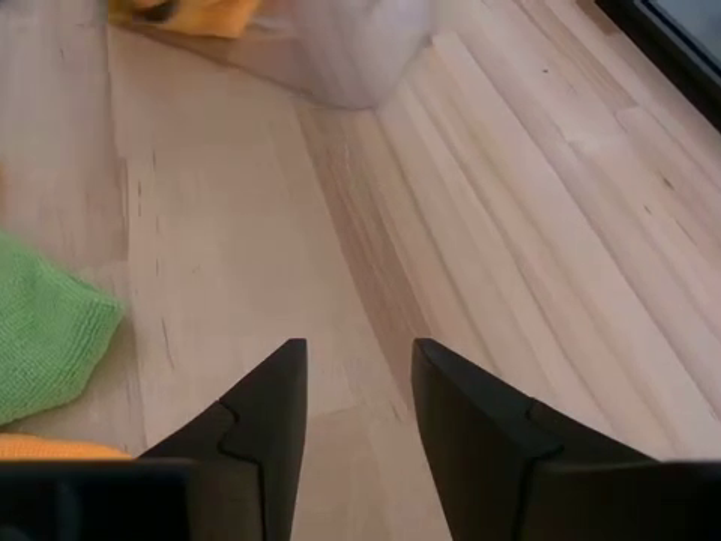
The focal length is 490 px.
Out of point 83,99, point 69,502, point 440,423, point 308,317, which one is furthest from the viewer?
point 83,99

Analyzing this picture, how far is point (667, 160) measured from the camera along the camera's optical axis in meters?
0.32

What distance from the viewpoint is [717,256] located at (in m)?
0.29

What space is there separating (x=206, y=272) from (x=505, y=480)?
20.3 cm

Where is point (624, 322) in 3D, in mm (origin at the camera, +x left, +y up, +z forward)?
(-133, -26, 256)

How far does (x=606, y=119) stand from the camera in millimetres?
338

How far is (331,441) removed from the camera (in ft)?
0.68

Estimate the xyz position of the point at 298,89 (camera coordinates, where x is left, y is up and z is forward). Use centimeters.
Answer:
(4.2, 12.0, 32.3)

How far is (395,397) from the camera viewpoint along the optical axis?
22.2 cm

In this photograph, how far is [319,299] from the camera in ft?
0.80

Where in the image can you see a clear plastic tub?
(361, 54)

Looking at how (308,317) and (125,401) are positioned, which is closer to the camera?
(125,401)

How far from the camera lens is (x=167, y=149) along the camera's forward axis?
0.929 feet

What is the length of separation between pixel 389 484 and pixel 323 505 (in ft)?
0.09

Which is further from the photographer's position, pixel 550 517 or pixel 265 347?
pixel 265 347

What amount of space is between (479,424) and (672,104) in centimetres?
37.0

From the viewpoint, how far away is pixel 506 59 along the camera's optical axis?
0.36 m

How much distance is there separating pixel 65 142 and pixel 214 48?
4.84 inches
